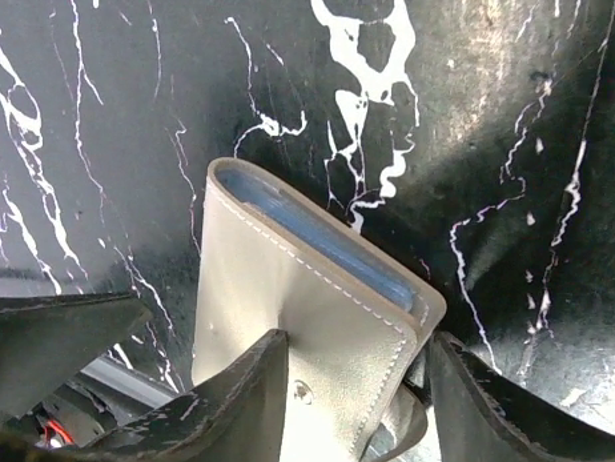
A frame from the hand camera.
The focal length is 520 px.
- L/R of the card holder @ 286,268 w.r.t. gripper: Left.
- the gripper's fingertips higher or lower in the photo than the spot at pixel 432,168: Lower.
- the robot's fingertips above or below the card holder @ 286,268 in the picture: Below.
